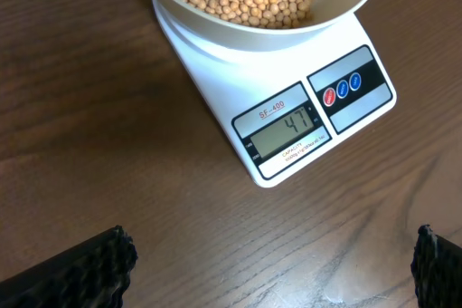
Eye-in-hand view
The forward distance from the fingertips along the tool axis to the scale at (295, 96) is 6 inches.
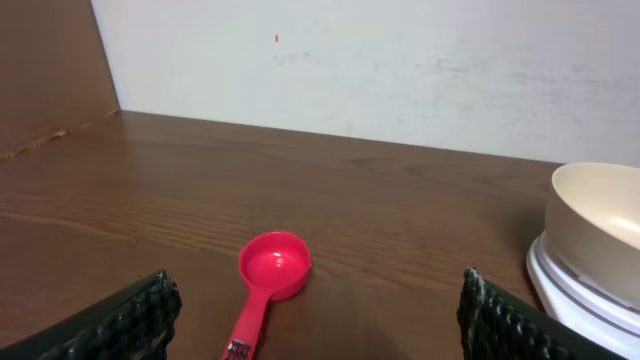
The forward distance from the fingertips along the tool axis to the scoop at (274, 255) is 7 inches.
